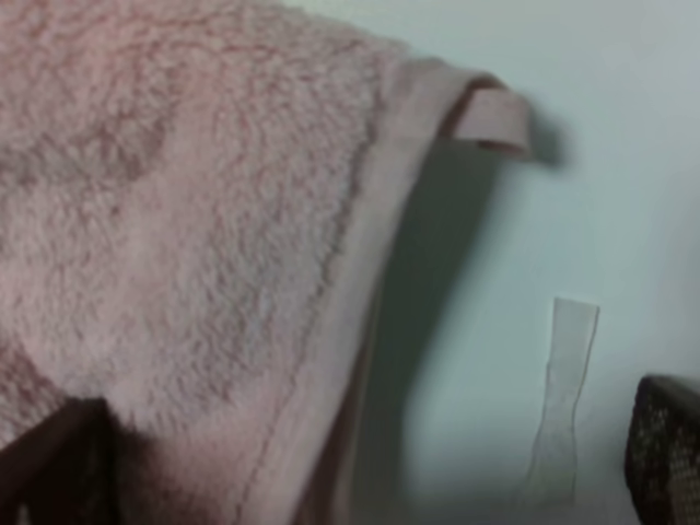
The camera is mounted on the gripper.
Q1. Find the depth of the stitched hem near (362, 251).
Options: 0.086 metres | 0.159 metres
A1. 0.086 metres

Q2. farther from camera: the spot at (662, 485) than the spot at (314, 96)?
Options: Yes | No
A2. Yes

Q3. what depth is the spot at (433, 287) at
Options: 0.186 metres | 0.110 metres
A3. 0.110 metres

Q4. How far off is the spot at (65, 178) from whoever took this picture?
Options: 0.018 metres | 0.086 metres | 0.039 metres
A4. 0.086 metres

